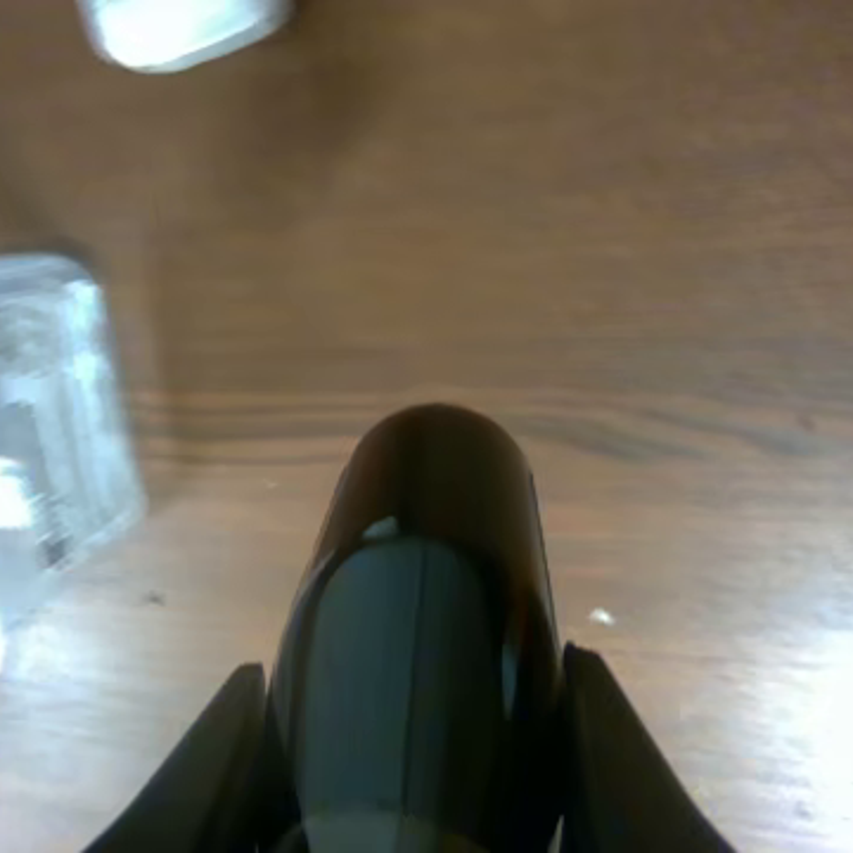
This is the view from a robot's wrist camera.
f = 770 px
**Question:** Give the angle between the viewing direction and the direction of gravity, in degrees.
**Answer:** Roughly 21°

